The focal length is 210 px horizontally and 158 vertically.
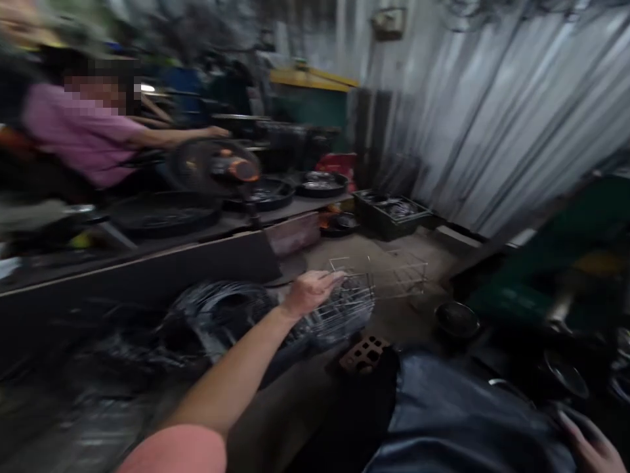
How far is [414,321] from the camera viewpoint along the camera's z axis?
869 mm

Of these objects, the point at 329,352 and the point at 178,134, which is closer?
the point at 329,352

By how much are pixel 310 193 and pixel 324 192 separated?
94 millimetres

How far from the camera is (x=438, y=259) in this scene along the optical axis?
4.251 feet

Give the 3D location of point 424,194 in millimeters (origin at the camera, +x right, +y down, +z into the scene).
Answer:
(832, -442, 1448)

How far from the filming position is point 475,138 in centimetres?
96.4

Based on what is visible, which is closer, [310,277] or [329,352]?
[310,277]

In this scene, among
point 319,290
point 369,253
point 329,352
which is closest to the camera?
point 319,290

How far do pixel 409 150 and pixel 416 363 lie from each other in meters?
1.613

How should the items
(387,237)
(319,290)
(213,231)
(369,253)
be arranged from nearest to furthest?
1. (319,290)
2. (213,231)
3. (369,253)
4. (387,237)

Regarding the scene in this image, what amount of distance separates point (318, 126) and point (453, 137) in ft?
2.697

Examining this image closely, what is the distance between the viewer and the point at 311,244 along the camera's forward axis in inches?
59.16

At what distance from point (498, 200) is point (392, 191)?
0.729 metres

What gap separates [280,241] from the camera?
1.248 m

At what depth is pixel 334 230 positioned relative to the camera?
1514mm

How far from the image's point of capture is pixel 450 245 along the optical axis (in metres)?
1.312

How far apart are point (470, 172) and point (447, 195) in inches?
10.53

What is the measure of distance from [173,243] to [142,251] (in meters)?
0.093

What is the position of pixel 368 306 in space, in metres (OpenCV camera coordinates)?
(0.187, 0.329, 0.713)

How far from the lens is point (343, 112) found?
4.522 feet

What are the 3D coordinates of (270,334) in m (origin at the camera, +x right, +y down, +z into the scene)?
(-0.063, 0.201, 0.355)

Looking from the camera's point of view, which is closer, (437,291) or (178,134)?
(437,291)

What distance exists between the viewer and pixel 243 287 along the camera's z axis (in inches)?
44.93
